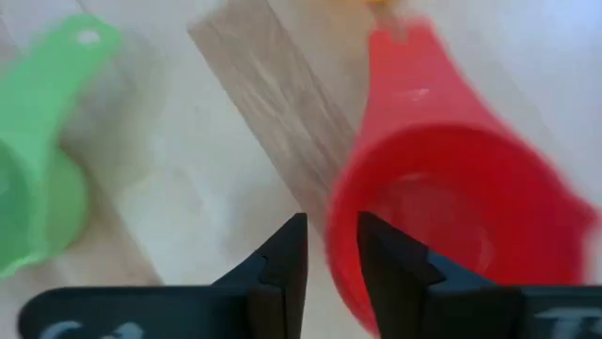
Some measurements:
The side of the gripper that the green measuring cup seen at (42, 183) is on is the left.
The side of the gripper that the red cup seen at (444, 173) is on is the right.
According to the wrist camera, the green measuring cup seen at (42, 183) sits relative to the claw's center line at 0.6 cm up.
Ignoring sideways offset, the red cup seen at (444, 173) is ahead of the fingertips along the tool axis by 4.1 cm.
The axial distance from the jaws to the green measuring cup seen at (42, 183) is 2.5 cm.
